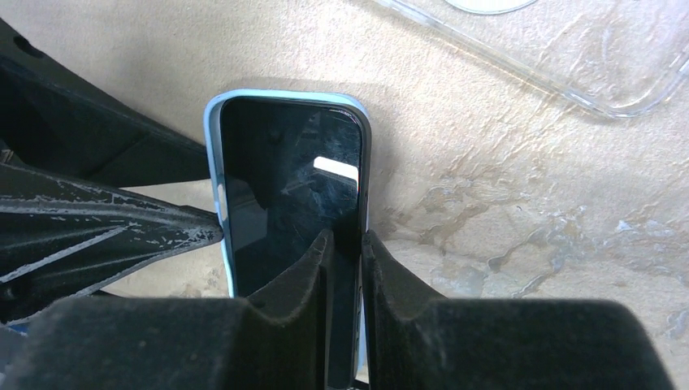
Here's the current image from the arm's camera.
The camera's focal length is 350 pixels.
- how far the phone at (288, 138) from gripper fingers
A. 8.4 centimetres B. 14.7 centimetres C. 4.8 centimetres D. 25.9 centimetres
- C
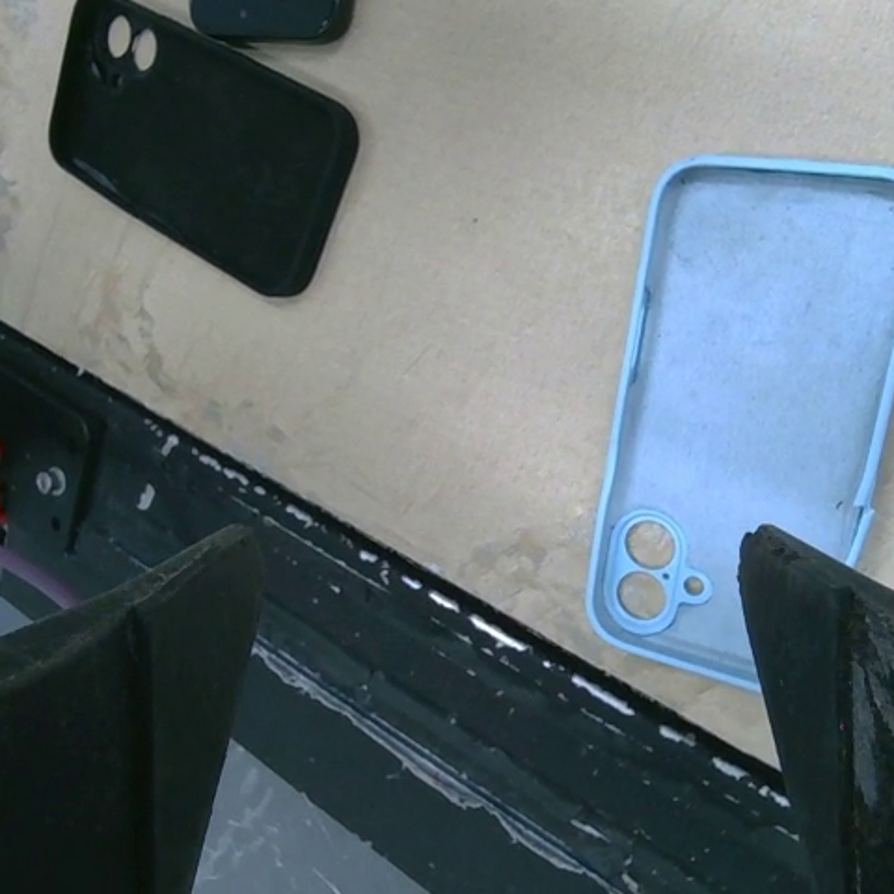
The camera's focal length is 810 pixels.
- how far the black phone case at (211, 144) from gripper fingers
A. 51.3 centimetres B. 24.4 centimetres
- B
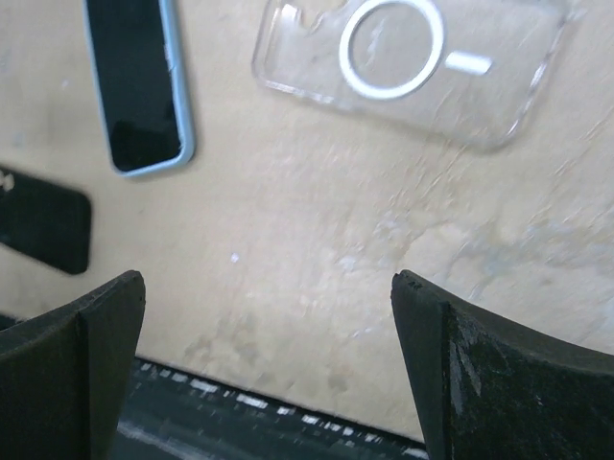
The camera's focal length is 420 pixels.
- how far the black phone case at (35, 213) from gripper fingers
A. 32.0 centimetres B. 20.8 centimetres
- A
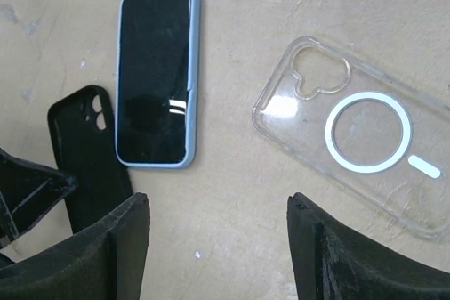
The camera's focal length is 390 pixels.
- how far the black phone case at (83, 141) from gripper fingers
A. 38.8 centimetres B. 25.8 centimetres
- B
